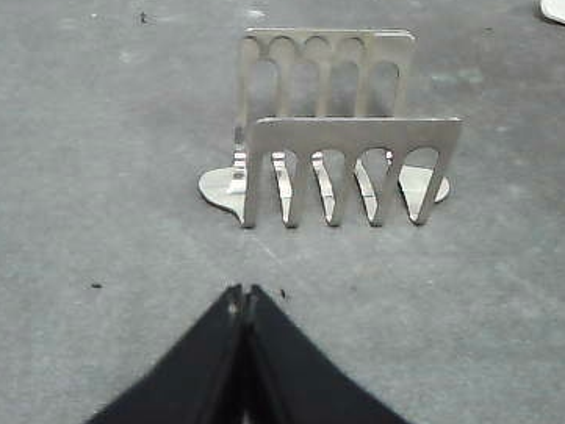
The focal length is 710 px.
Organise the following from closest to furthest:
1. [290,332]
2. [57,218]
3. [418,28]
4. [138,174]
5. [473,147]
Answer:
[290,332] < [57,218] < [138,174] < [473,147] < [418,28]

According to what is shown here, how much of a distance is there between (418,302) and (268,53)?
14.0cm

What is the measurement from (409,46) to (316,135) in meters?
0.09

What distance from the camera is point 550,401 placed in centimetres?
25.0

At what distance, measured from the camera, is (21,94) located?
37.5 cm

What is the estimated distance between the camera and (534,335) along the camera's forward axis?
273 mm

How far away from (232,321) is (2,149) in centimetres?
26.0

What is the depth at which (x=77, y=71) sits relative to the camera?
399 mm

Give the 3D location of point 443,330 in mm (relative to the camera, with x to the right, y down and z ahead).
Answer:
(59, 44, 271)

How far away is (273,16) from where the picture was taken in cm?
47.7

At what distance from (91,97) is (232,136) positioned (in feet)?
0.28

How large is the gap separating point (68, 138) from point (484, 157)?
0.21m

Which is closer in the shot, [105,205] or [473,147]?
[105,205]

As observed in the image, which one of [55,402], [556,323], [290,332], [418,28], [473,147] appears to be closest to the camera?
[290,332]

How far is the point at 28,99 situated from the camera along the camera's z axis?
373 mm

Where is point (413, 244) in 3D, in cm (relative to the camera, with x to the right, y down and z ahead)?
(5.6, 1.4, 30.7)

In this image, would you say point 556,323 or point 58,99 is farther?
point 58,99

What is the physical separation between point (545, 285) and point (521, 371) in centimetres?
4.9

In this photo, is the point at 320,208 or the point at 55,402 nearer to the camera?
the point at 55,402

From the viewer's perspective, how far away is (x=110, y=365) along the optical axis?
0.24 m

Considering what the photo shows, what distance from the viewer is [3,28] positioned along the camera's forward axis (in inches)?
17.09

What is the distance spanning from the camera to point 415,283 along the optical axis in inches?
11.34

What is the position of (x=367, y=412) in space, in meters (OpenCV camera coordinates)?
(0.010, 0.024, 0.088)
